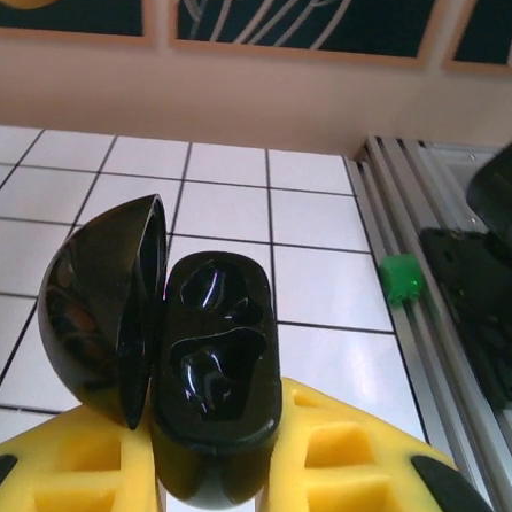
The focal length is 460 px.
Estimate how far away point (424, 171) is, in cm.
57.4
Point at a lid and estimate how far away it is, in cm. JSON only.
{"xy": [101, 292], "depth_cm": 6.5}
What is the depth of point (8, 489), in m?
0.056
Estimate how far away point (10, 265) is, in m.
0.413
